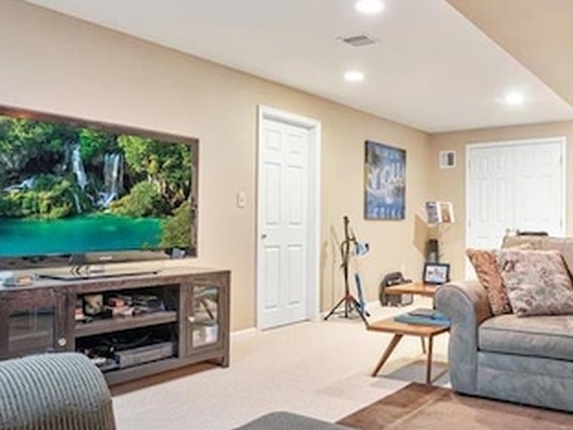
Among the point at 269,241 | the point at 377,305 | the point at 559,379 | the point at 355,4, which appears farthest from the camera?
the point at 377,305

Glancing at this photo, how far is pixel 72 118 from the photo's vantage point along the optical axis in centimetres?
362

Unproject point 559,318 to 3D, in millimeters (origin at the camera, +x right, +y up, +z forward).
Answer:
(1517, -579, 2909)

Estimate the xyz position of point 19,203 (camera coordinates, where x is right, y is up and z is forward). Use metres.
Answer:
(-1.44, 0.06, 3.38)

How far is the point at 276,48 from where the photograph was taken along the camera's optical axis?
4.09 meters

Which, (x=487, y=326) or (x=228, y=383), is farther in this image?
(x=228, y=383)

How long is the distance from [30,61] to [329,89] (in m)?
2.56

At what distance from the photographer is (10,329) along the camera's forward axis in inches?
116

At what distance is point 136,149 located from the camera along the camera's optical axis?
3.90 m

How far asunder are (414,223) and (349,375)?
4067 mm

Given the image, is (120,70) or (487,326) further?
(120,70)

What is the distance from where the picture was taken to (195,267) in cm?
424

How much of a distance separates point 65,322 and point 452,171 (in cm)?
560

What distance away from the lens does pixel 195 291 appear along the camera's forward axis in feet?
12.4

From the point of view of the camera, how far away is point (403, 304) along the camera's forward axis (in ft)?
21.4

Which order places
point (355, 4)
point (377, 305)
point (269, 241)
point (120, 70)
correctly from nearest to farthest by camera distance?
point (355, 4) < point (120, 70) < point (269, 241) < point (377, 305)

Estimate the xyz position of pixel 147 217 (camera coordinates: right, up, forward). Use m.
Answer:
(-0.90, -0.02, 3.96)

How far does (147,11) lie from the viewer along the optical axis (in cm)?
353

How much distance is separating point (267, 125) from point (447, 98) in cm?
185

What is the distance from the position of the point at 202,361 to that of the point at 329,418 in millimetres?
1319

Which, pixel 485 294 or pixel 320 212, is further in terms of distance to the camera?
pixel 320 212

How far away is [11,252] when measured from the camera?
3353 millimetres

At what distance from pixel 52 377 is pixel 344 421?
1766 millimetres
